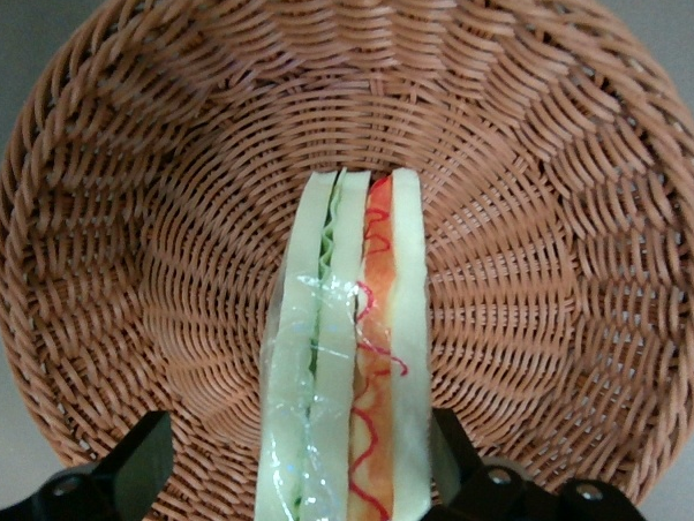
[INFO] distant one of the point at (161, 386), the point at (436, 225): the point at (161, 386)
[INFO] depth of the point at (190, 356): 0.236 meters
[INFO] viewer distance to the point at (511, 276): 0.209 meters
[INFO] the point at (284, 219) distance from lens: 0.214 meters
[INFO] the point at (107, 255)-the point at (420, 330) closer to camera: the point at (420, 330)
